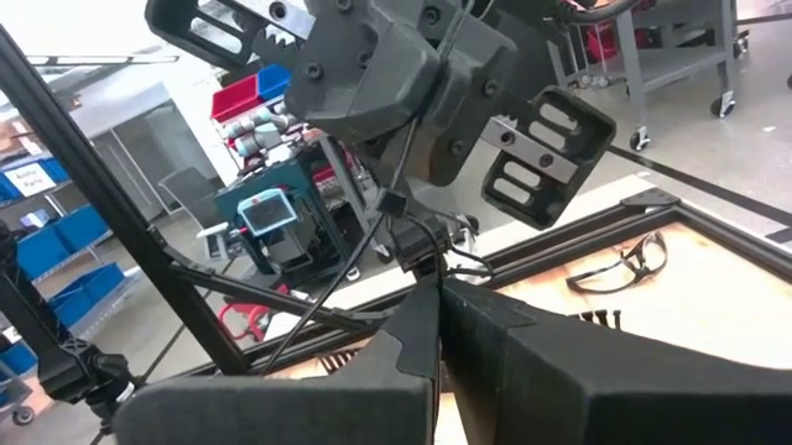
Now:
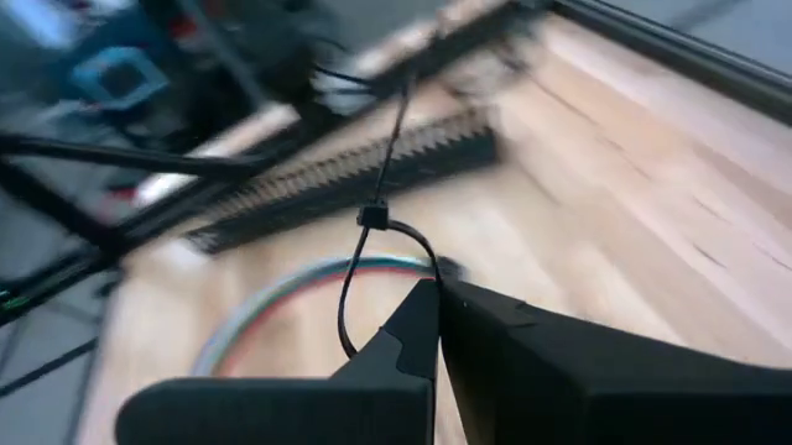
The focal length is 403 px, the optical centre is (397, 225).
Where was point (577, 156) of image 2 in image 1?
hidden
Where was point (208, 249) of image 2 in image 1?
hidden
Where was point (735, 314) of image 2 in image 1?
out of view
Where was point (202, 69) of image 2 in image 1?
[329, 210]
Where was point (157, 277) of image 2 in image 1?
hidden
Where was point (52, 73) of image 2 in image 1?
[218, 202]
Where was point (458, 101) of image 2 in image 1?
[576, 296]
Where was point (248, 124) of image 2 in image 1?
[369, 279]
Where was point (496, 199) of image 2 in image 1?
hidden
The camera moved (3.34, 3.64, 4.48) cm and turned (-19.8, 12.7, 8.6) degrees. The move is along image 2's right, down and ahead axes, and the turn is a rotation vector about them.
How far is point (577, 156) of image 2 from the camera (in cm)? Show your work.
Same point in image 1: hidden, so can't triangulate
Estimated depth ≈ 38.7 cm
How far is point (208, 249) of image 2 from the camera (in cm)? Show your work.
Same point in image 1: hidden, so can't triangulate
Estimated depth ≈ 51.9 cm
